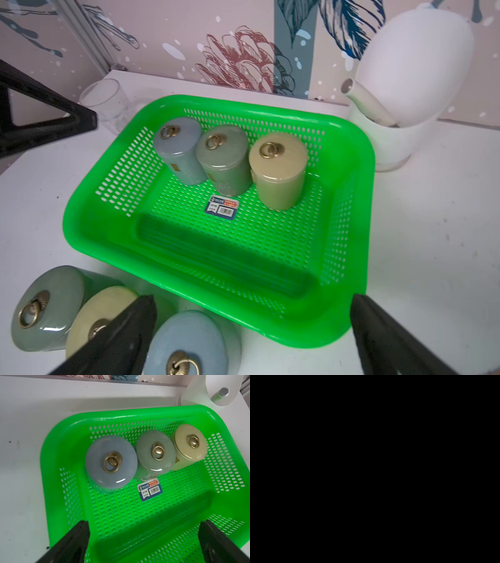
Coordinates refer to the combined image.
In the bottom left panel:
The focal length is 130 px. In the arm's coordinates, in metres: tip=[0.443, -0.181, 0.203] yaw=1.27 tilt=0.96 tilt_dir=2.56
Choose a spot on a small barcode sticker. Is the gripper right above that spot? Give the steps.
Small barcode sticker: pixel (149, 489)
Where the gripper would land: (109, 519)
Gap right in the image ≈ 0.083 m
Gap up in the image ≈ 0.058 m
Image right, in the arm's axes = (cos(yaw), sin(yaw)) = (cos(1.27), sin(1.27)) = (0.296, 0.955)
Image up, in the arm's axes = (-sin(yaw), cos(yaw)) = (-0.955, 0.296)
Move = gap right * image right + gap up * image up = 0.083 * (0.296, 0.955) + 0.058 * (-0.955, 0.296) = (-0.031, 0.096) m
Target = tip + move = (0.443, -0.181) + (-0.031, 0.096) = (0.412, -0.085) m
Distance to move = sqrt((-0.031)^2 + 0.096^2) = 0.101 m
Lined up (within 0.02 m)? 0.101 >= 0.02, so no
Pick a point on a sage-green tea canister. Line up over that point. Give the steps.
Sage-green tea canister: pixel (155, 453)
Where the gripper would land: (109, 519)
Gap right in the image ≈ 0.053 m
Gap up in the image ≈ 0.096 m
Image right, in the arm's axes = (cos(yaw), sin(yaw)) = (cos(1.27), sin(1.27)) = (0.296, 0.955)
Image up, in the arm's axes = (-sin(yaw), cos(yaw)) = (-0.955, 0.296)
Move = gap right * image right + gap up * image up = 0.053 * (0.296, 0.955) + 0.096 * (-0.955, 0.296) = (-0.076, 0.079) m
Target = tip + move = (0.443, -0.181) + (-0.076, 0.079) = (0.367, -0.102) m
Distance to move = sqrt((-0.076)^2 + 0.079^2) = 0.110 m
Already lined up (within 0.02 m)? 0.110 >= 0.02, so no
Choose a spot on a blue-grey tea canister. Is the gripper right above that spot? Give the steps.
Blue-grey tea canister: pixel (110, 461)
Where the gripper would land: (109, 519)
Gap right in the image ≈ -0.019 m
Gap up in the image ≈ 0.073 m
Image right, in the arm's axes = (cos(yaw), sin(yaw)) = (cos(1.27), sin(1.27)) = (0.296, 0.955)
Image up, in the arm's axes = (-sin(yaw), cos(yaw)) = (-0.955, 0.296)
Move = gap right * image right + gap up * image up = -0.019 * (0.296, 0.955) + 0.073 * (-0.955, 0.296) = (-0.075, 0.003) m
Target = tip + move = (0.443, -0.181) + (-0.075, 0.003) = (0.368, -0.178) m
Distance to move = sqrt((-0.075)^2 + 0.003^2) = 0.075 m
Lined up (within 0.02 m)? 0.075 >= 0.02, so no
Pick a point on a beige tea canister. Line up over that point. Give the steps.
Beige tea canister: pixel (190, 444)
Where the gripper would land: (109, 519)
Gap right in the image ≈ 0.128 m
Gap up in the image ≈ 0.124 m
Image right, in the arm's axes = (cos(yaw), sin(yaw)) = (cos(1.27), sin(1.27)) = (0.296, 0.955)
Image up, in the arm's axes = (-sin(yaw), cos(yaw)) = (-0.955, 0.296)
Move = gap right * image right + gap up * image up = 0.128 * (0.296, 0.955) + 0.124 * (-0.955, 0.296) = (-0.081, 0.159) m
Target = tip + move = (0.443, -0.181) + (-0.081, 0.159) = (0.362, -0.022) m
Distance to move = sqrt((-0.081)^2 + 0.159^2) = 0.178 m
Already lined up (within 0.02 m)? 0.178 >= 0.02, so no
